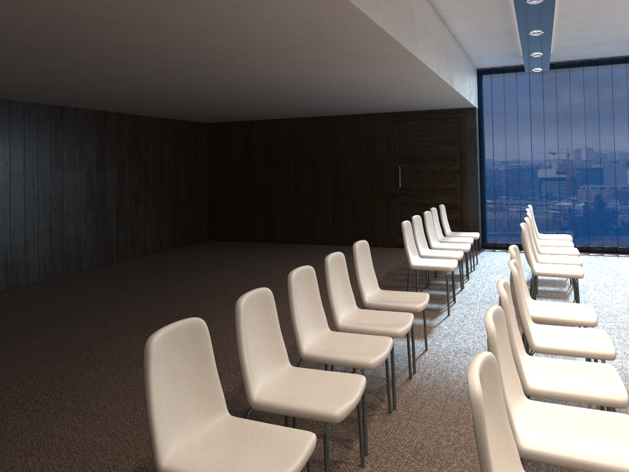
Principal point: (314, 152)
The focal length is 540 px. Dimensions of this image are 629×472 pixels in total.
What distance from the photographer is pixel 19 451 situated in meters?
2.91

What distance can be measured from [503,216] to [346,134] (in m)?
3.13

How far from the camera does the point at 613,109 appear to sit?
8.61 meters

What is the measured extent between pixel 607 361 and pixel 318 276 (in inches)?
156

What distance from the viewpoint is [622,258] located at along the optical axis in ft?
27.0

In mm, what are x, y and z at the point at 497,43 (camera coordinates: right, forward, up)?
(2530, 7454, 1515)

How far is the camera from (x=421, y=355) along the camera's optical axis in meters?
4.24

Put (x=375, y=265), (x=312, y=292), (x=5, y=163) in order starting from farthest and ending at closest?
1. (x=375, y=265)
2. (x=5, y=163)
3. (x=312, y=292)

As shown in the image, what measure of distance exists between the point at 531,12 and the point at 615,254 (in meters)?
5.30

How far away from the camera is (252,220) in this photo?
428 inches

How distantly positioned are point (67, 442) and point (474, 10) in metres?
5.26

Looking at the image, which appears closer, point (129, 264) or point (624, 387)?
point (624, 387)

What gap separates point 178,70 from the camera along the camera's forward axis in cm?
521

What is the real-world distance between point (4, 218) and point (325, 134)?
5.49 metres

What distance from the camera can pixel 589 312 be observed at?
371cm

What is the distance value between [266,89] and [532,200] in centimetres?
518

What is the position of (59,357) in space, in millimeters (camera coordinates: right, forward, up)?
(-2070, 4367, -1658)

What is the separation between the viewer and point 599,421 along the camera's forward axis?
7.05ft

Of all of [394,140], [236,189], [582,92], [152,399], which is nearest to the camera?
[152,399]

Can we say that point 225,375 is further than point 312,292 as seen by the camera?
Yes

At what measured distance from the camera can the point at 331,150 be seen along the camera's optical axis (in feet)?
33.6

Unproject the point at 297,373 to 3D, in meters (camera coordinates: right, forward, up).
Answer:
(-0.08, 2.70, -1.11)

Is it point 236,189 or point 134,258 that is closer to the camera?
point 134,258
